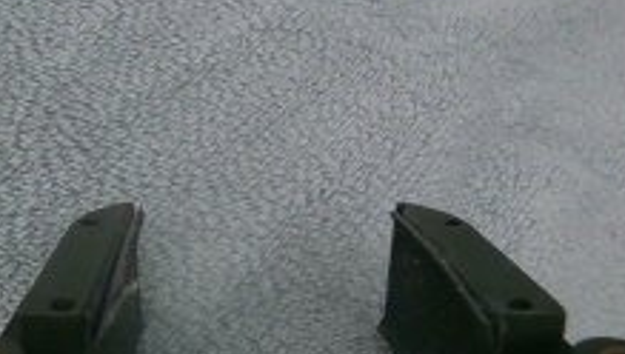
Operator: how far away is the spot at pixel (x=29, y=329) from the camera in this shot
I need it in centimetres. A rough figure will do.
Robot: 7 centimetres
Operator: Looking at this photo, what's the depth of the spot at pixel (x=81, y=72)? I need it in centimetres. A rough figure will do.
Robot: 13 centimetres
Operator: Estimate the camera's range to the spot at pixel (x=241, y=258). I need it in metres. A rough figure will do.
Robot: 0.12 metres
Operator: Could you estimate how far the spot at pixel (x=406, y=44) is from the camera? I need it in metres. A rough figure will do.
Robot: 0.18 metres
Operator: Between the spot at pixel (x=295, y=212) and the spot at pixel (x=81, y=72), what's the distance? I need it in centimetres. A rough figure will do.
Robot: 5 centimetres
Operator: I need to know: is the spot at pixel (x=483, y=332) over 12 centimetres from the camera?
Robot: no
